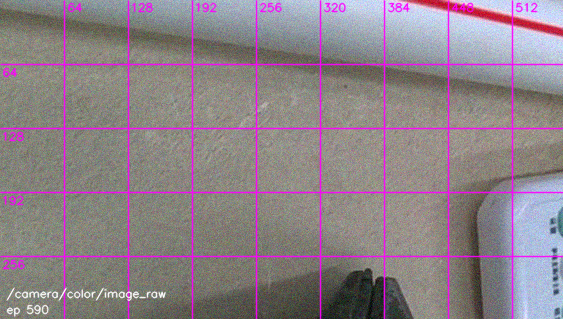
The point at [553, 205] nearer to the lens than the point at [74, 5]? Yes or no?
No.

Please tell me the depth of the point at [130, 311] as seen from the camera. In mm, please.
Approximately 134 mm.

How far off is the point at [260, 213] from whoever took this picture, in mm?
Approximately 143 mm.

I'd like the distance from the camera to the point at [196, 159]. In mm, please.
Approximately 138 mm.

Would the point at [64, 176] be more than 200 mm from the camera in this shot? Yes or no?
No.

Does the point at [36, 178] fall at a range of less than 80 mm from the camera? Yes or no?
No.

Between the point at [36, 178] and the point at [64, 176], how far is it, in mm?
Approximately 5 mm.

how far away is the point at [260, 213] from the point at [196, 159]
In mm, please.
Approximately 19 mm.

